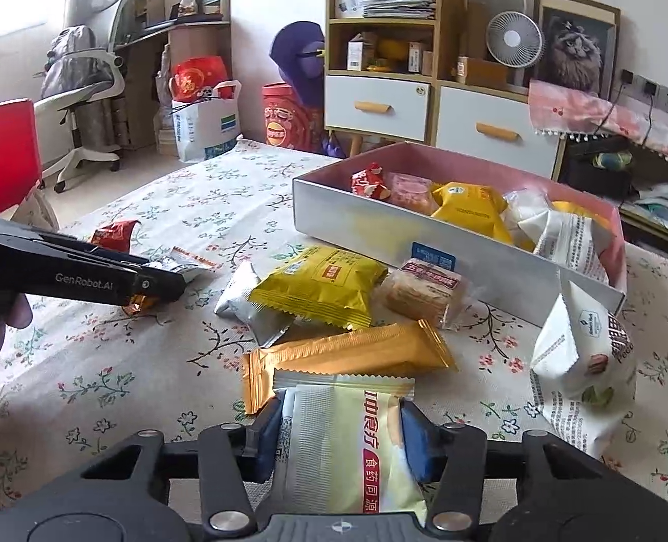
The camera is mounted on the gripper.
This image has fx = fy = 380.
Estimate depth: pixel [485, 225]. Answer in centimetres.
Maybe 25.6cm.
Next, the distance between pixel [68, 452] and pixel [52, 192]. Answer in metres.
Close to 2.048m.
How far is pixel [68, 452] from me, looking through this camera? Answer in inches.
That's 5.4in.
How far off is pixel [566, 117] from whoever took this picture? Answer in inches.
I'd estimate 32.0in.
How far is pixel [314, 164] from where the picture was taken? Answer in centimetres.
49.6cm or so.
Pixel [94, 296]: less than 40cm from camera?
Yes
